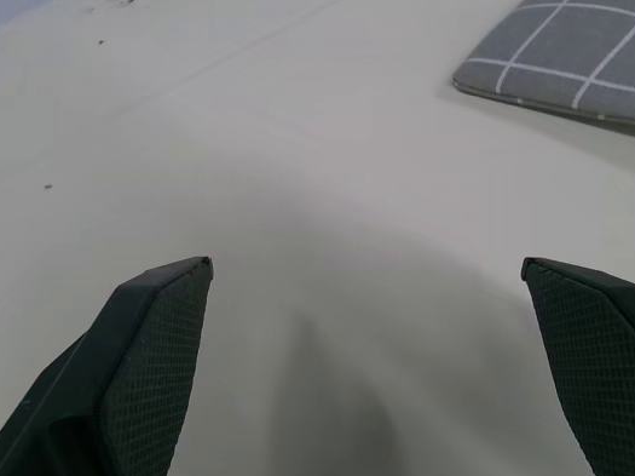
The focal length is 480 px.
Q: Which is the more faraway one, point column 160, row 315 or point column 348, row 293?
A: point column 348, row 293
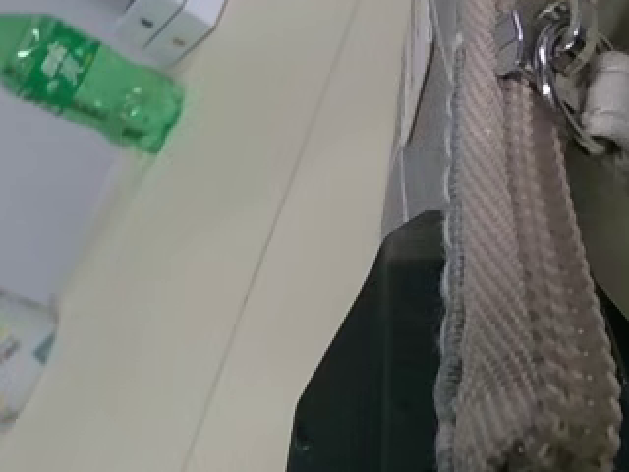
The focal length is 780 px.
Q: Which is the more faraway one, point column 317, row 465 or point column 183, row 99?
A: point column 183, row 99
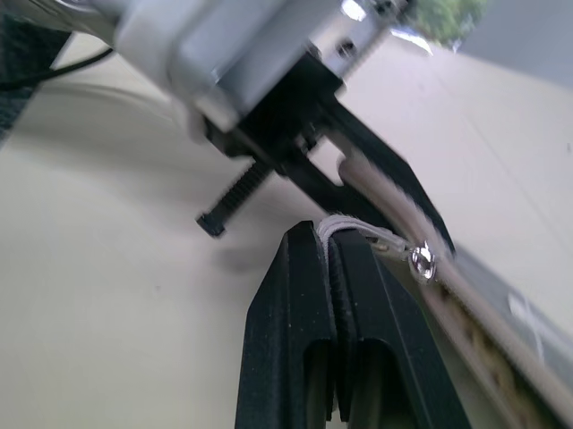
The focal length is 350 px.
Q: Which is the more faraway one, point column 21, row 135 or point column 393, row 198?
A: point column 21, row 135
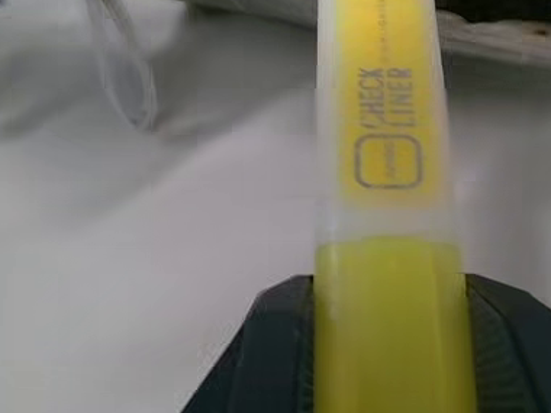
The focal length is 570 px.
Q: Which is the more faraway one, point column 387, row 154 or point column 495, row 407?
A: point column 387, row 154
